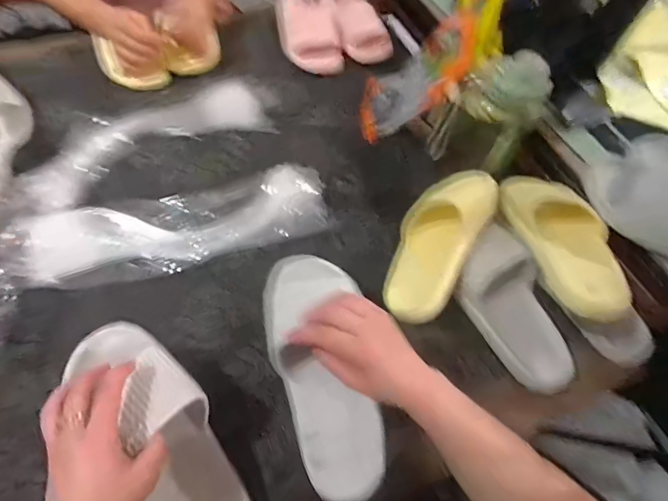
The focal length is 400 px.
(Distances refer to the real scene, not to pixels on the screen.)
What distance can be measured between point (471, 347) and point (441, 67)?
0.437 metres

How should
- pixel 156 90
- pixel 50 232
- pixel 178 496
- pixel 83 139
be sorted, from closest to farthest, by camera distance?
pixel 178 496, pixel 50 232, pixel 83 139, pixel 156 90

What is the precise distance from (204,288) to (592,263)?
0.506 metres

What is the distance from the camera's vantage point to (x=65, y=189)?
0.579 m

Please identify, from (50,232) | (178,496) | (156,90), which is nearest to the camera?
(178,496)

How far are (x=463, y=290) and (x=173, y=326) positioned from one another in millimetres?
396

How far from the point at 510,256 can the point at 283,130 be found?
1.438ft

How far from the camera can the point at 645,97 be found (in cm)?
71.0

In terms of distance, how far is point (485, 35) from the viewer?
0.632 metres

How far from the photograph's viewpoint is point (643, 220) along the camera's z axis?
541 millimetres

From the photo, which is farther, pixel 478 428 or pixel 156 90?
pixel 156 90

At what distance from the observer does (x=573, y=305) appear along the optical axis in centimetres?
51.5

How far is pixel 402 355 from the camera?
15.91 inches

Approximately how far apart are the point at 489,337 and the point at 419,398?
202mm

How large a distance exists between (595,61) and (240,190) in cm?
66.1

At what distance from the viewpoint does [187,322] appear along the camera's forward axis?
535mm

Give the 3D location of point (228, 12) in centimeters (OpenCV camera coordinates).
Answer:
(-25.3, -57.1, 95.2)

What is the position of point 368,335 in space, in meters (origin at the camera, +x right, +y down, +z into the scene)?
(0.032, 0.080, 0.383)

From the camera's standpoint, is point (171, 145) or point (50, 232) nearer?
point (50, 232)

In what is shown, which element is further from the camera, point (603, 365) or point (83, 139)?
point (83, 139)

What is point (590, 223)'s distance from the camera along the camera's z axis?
0.536 m

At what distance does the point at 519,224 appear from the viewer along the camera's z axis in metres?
0.581

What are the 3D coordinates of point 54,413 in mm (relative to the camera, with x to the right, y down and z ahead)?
(-247, 143, 352)
